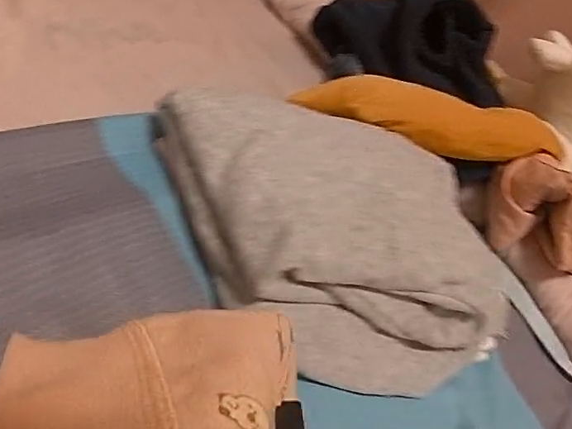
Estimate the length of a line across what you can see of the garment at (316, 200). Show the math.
Actual span ~ 22.1 cm
Edges: (258, 96), (424, 393)
Span in pixels = sqrt((424 - 258)**2 + (393 - 96)**2) = 340 px
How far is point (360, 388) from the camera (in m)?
0.290
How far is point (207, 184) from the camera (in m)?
0.272
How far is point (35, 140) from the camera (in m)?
0.253
